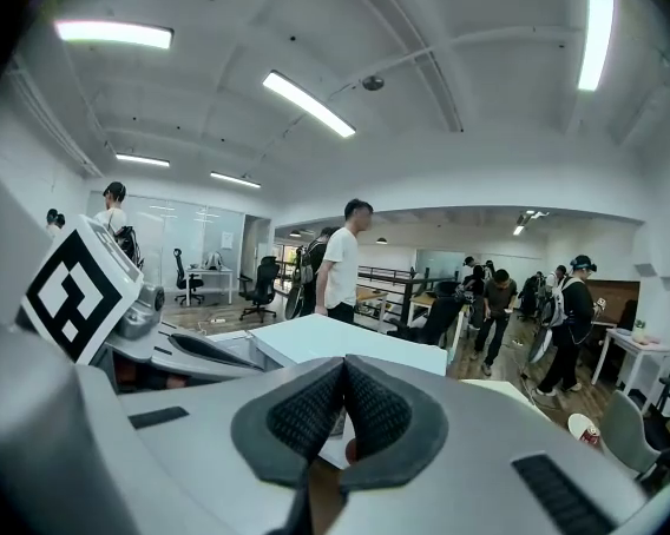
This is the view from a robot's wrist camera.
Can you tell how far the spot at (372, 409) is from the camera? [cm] around 7.9 cm
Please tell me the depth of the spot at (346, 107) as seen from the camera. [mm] around 2164 mm
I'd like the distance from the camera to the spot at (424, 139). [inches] around 92.2 in
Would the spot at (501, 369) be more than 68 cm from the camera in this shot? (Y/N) Y
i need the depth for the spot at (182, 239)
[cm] around 382.0 cm
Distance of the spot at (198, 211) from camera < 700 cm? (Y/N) Y
